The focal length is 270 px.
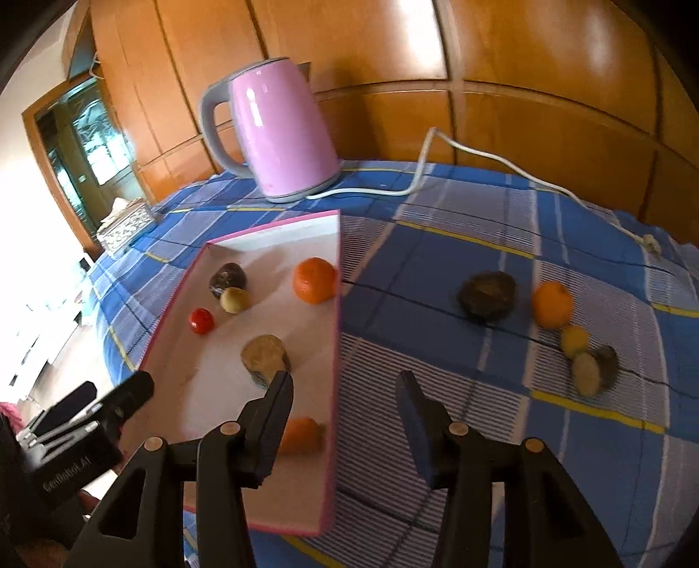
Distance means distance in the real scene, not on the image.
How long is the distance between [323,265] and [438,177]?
286 mm

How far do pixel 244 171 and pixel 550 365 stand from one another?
492mm

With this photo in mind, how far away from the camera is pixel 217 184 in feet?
2.166

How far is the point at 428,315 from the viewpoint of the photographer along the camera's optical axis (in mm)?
213

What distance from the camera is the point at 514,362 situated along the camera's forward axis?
16.9 centimetres

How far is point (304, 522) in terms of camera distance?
12.0cm

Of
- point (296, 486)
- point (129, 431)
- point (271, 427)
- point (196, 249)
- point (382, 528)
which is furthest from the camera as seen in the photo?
point (196, 249)

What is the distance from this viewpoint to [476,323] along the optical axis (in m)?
0.199

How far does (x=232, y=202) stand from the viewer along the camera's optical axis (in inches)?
19.68

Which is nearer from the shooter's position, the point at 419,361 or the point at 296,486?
the point at 296,486

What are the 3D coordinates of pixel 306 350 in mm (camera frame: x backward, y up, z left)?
(-207, -35, 30)

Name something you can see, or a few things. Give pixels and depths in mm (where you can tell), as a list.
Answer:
- yellow fruit (574, 342)
- dark fruit (487, 296): 186 mm
- pink kettle (279, 131): 330 mm
- pink-rimmed shallow box (338, 271): 217 mm

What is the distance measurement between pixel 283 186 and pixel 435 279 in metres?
0.289

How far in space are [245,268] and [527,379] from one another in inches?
12.02

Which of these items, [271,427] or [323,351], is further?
[323,351]

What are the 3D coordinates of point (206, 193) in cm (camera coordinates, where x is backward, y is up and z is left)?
(-62.8, 30.8, 37.8)

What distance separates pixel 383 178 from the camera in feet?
1.305

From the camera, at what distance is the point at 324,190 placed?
41.2 cm
